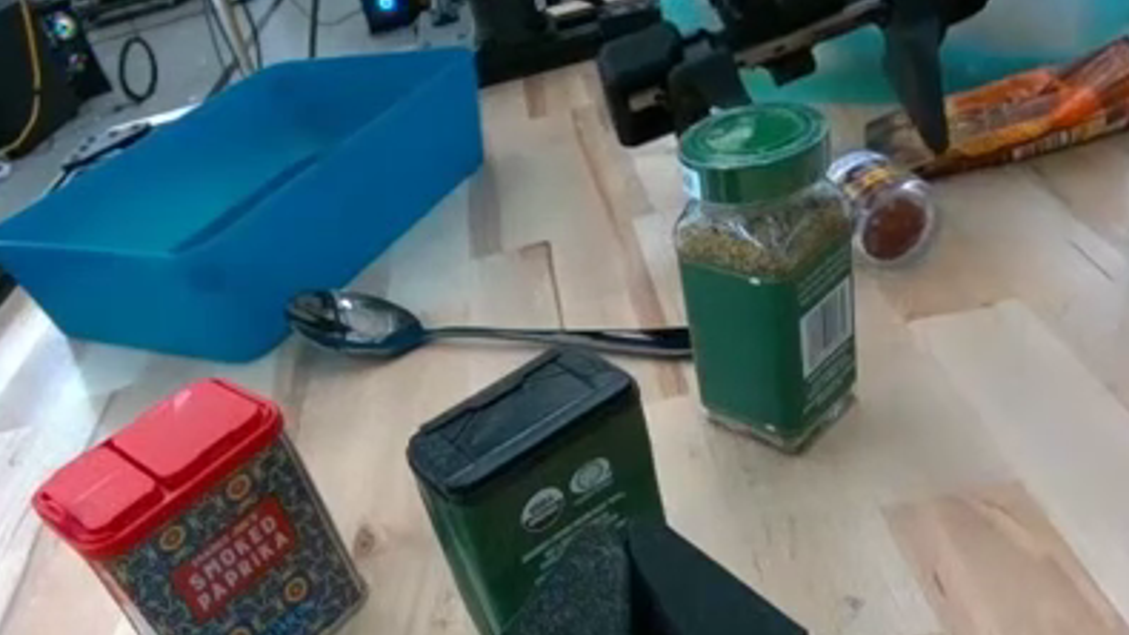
Which way should the green-lidded spice jar slide to get farther from the centre of the photo, right or left?

Right

After flipping this image so top swaps with bottom, is the red tin at (195,547) on the right or left?

Left

Because of the green-lidded spice jar, which side of the frame is the safe lane, left or right?

Left

